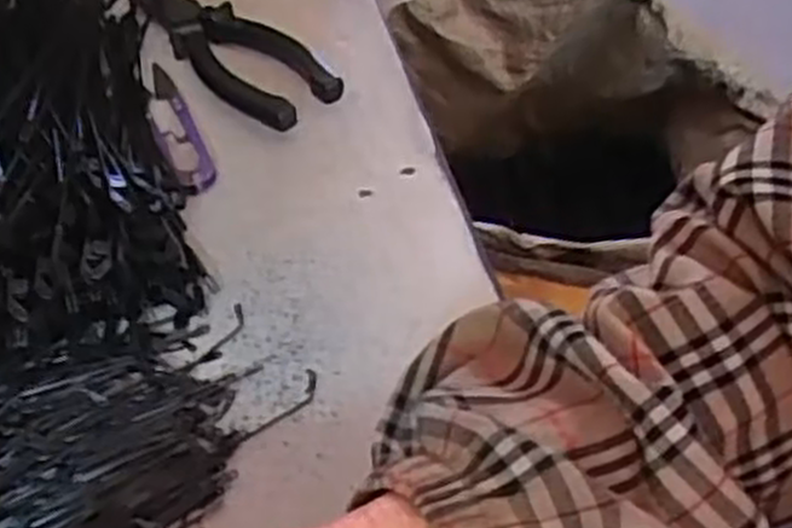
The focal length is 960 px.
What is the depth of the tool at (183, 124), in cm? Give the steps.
Edge pixels: (151, 65), (209, 188)
True size across the view ~ 6.7 cm
Apparent size = sqrt((209 - 151)**2 + (188 - 65)**2) = 136 px
Depth = focal length * true size / apparent size = 960 * 6.7 / 136 = 47.3 cm
